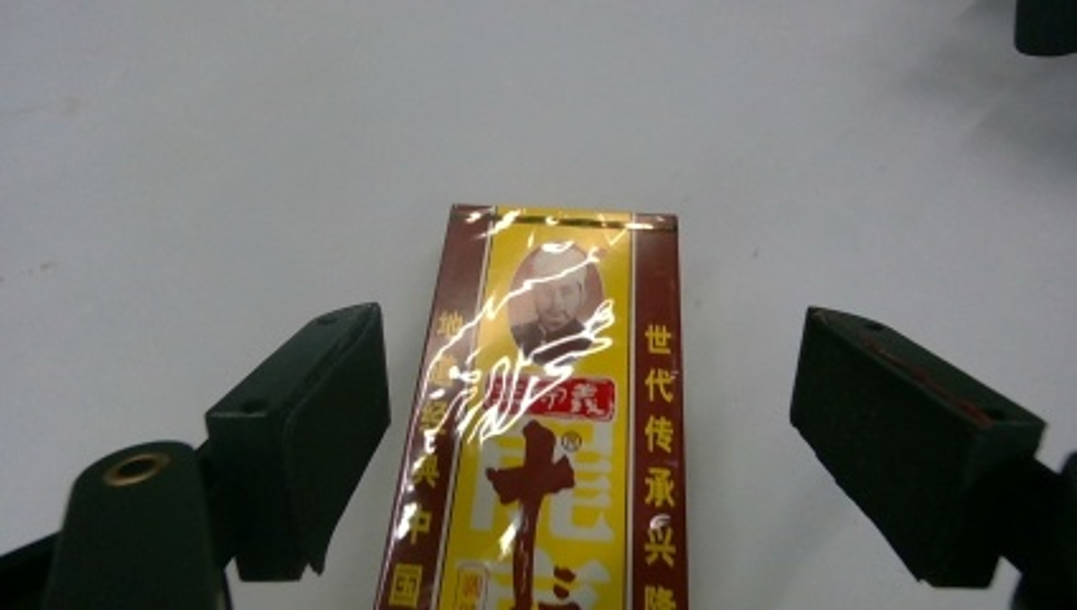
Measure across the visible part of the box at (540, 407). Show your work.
True span ≈ 5.7 cm
Opposite edges: (415, 407), (679, 407)
Span in pixels = 679 - 415 = 264 px
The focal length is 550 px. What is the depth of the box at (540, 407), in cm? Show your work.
Distance from the camera = focal length · true span / span in pixels = 550 · 5.7 / 264 = 11.9 cm
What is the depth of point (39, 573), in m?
0.057
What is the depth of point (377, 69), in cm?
20.2
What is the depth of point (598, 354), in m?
0.123
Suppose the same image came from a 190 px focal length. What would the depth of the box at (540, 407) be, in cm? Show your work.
Distance from the camera = focal length · true span / span in pixels = 190 · 5.7 / 264 = 4.1 cm
